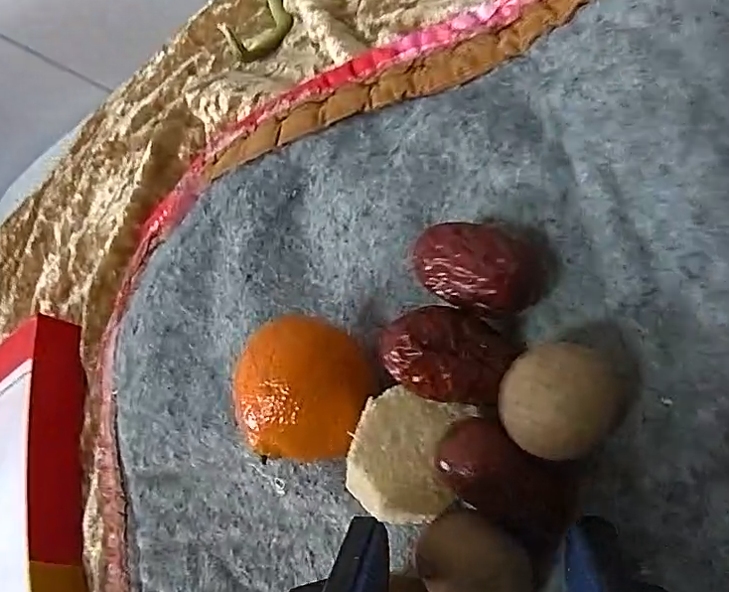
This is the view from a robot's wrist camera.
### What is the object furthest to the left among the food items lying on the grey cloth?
It is a small, shiny orange citrus fruit, like a mandarin or kumquat.

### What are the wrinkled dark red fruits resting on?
A fuzzy grey-blue cloth

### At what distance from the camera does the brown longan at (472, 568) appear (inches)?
The depth is 4.3 in.

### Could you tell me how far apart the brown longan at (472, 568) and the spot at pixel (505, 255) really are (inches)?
Approximately 2.4 in.

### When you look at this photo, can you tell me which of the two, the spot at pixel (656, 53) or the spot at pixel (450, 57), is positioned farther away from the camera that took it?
The spot at pixel (450, 57).

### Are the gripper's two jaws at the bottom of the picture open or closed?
Open

